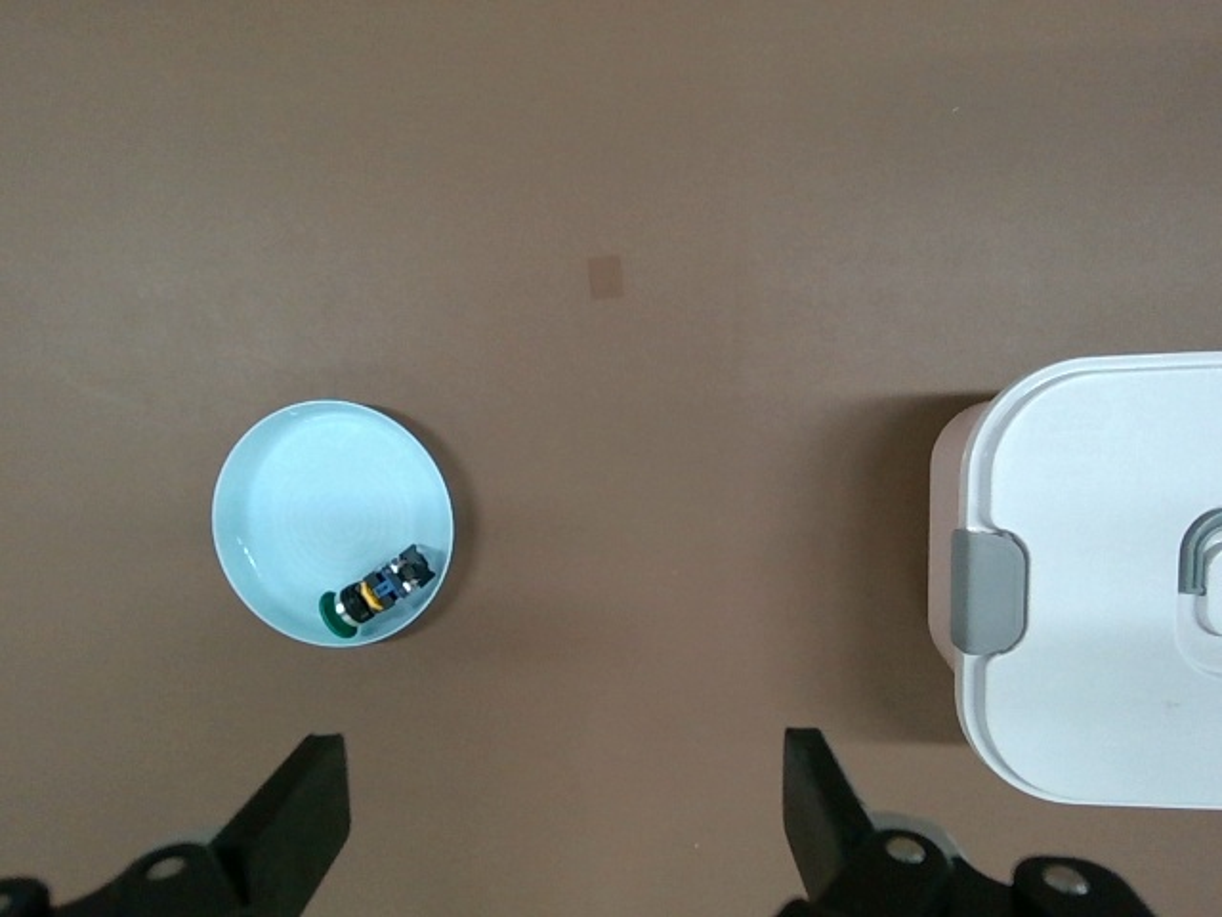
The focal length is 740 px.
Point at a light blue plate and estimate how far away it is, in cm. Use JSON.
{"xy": [329, 488], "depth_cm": 55.8}
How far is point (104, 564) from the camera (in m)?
0.580
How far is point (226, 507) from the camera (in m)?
0.555
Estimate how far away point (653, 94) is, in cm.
51.4
